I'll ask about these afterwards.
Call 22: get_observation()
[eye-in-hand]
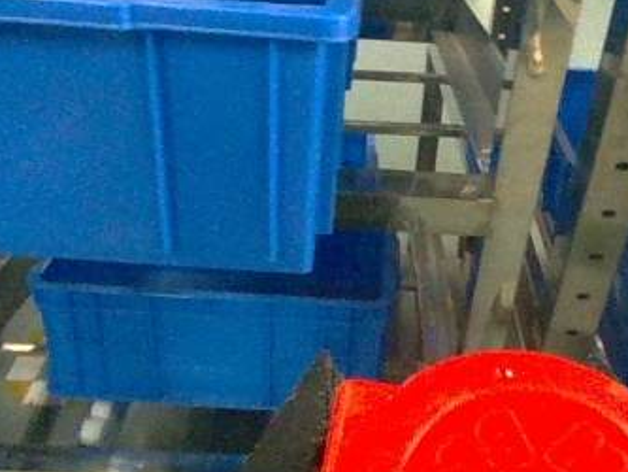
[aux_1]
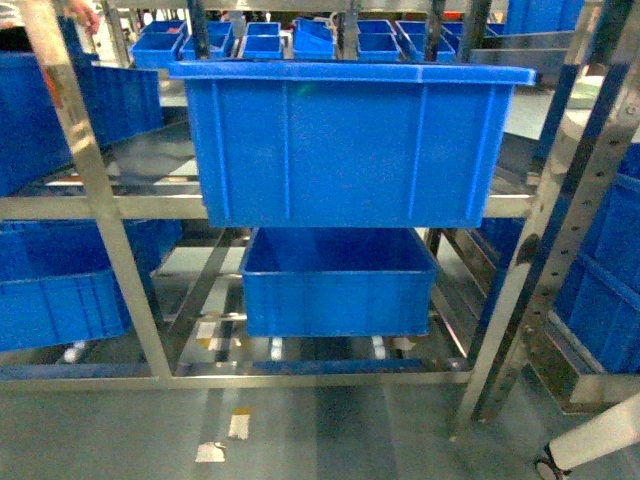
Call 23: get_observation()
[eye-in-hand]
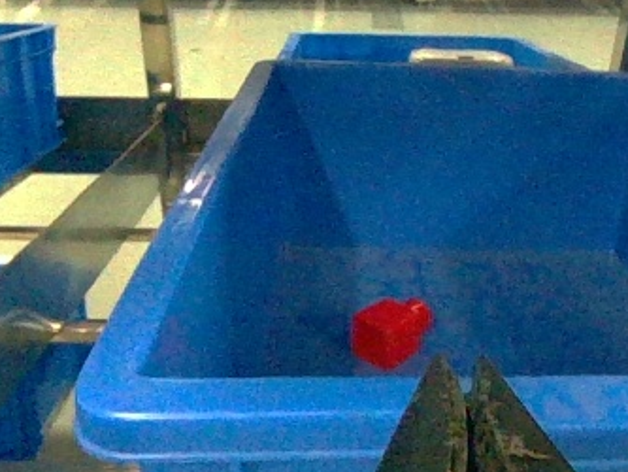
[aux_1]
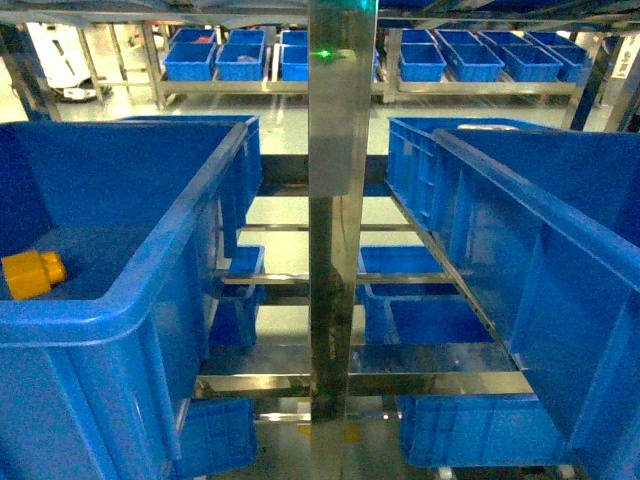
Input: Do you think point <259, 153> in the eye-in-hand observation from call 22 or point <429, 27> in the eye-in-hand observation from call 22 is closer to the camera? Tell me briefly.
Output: Going with point <259, 153> in the eye-in-hand observation from call 22.
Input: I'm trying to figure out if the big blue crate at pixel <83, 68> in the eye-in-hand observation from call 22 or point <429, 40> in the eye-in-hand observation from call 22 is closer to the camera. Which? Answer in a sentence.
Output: The big blue crate at pixel <83, 68> in the eye-in-hand observation from call 22 is the nearer one.
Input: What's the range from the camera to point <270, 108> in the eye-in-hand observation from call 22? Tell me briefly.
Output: 16.4 inches from the camera.
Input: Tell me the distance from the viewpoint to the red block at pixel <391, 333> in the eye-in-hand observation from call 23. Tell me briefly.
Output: 20.1 inches, roughly.
